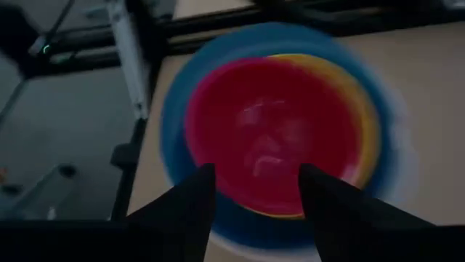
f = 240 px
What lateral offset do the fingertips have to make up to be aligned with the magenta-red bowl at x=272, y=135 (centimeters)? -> Roughly 1.6 centimeters right for the magenta-red bowl at x=272, y=135.
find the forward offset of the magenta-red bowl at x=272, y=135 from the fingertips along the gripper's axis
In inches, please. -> 2.1 inches forward.
